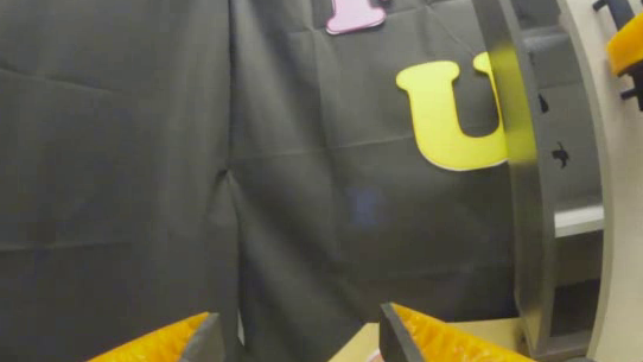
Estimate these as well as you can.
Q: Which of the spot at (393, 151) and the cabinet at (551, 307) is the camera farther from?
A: spot at (393, 151)
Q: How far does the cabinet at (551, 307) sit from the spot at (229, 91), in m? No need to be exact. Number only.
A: 1.11
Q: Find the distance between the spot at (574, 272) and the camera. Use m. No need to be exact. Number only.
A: 0.64
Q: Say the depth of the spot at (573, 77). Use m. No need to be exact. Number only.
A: 0.65
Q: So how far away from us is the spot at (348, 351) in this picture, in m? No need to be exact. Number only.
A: 0.78
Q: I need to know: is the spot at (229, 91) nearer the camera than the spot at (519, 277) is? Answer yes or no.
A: No
